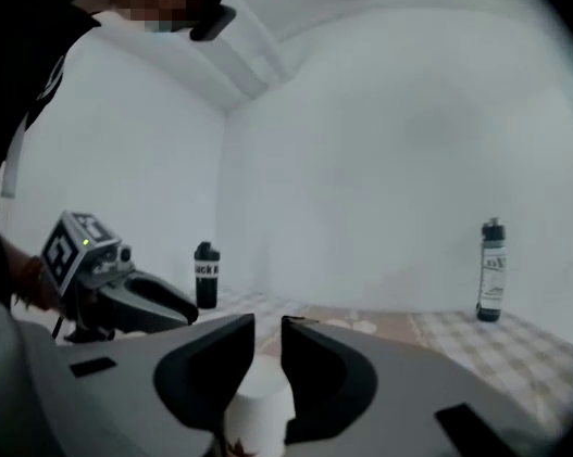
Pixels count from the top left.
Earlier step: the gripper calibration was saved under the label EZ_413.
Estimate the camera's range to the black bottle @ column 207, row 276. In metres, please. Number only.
0.470

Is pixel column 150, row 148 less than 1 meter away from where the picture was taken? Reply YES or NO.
YES

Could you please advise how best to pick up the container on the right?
Grip its sides gently, keeping it upright.

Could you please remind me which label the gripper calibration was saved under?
The gripper calibration was saved under the label EZ_413.

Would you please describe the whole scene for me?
The view looks past dark gripper fingers towards a table against plain pale walls. Two upright containers stand apart on the table, and a white rounded object sits just beyond the fingers. Another gripper-like device with a black-and-white marker cube is at the left.

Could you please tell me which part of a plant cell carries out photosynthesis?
The chloroplast.

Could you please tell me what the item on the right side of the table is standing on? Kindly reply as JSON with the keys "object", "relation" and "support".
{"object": "bottle", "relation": "on", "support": "checkered cloth"}

